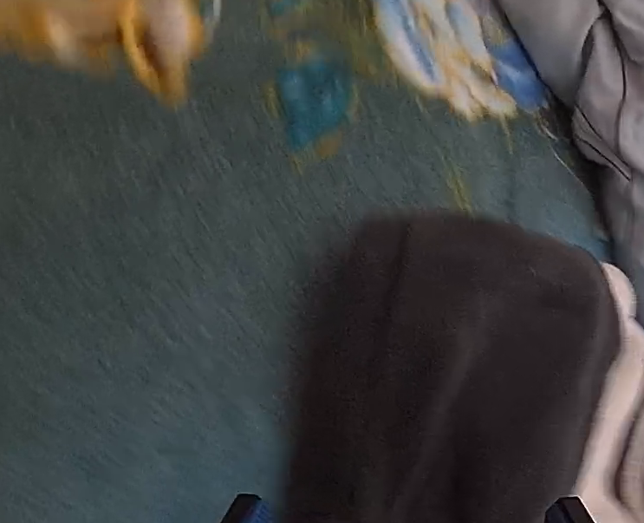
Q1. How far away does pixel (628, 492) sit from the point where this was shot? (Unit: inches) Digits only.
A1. 8.1

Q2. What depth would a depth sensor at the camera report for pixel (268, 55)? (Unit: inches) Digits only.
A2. 7.2

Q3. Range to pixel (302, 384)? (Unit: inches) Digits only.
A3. 6.0

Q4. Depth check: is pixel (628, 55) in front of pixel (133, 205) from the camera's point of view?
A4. No

